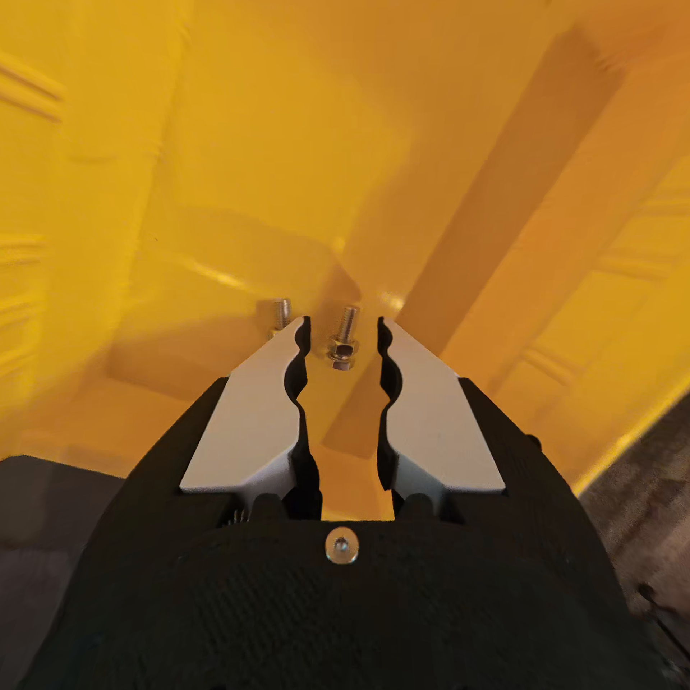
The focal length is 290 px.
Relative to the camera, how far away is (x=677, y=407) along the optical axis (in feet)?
3.76

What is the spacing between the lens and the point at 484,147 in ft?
0.48

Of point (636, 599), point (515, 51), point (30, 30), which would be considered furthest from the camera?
point (636, 599)

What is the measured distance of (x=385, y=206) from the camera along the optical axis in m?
0.15

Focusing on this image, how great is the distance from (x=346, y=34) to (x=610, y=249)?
0.473 ft

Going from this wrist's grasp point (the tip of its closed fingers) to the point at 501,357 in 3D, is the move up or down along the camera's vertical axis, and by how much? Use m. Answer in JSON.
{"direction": "down", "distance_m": 0.019}

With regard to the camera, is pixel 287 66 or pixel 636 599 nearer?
pixel 287 66

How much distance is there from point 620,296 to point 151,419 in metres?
0.23

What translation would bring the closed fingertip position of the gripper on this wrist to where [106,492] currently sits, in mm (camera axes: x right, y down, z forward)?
(-173, 121, 57)

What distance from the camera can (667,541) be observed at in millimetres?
1482

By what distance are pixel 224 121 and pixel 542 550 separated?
18.6 cm

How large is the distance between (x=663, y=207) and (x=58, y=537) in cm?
40.9

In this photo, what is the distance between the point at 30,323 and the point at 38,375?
0.096 feet

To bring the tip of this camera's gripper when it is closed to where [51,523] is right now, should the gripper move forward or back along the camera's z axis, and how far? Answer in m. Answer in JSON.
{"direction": "forward", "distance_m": 0.063}

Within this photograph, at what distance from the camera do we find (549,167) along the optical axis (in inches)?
5.97

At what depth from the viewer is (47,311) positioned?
0.381 feet

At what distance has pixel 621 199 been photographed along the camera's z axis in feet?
0.40

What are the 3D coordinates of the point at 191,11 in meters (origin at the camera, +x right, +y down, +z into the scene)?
(-0.062, -0.135, 0.117)

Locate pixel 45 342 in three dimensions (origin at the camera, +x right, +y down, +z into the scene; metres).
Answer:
(-0.126, -0.001, 0.122)

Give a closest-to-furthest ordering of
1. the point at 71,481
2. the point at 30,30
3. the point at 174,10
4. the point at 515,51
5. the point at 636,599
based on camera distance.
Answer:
the point at 30,30 < the point at 174,10 < the point at 515,51 < the point at 71,481 < the point at 636,599

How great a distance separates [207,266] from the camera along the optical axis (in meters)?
0.16

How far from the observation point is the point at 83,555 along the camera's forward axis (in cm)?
5.3

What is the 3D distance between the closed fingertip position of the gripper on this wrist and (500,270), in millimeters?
98

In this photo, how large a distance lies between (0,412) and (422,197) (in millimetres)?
210

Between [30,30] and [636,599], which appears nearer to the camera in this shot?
[30,30]

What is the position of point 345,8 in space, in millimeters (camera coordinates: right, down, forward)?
(0, -141, 122)

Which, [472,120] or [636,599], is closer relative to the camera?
[472,120]
